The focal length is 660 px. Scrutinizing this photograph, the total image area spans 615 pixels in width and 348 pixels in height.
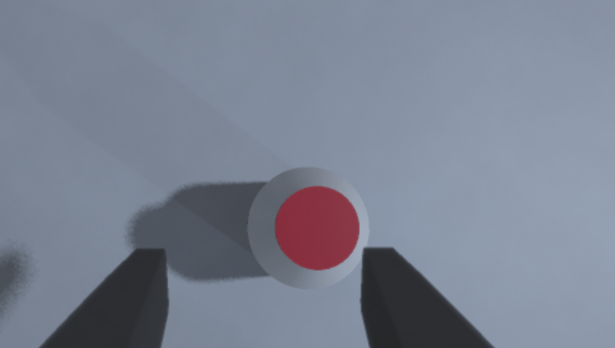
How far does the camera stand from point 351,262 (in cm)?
27.0

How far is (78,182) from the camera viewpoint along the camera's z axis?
35.9 cm

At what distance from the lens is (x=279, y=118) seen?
1.218 ft

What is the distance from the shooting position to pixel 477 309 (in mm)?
372

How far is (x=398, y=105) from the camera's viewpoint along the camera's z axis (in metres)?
0.377

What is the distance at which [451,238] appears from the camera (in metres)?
0.374

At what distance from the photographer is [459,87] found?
38.1cm

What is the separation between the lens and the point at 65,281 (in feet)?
1.162

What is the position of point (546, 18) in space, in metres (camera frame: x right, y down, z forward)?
(0.136, -0.090, 0.389)
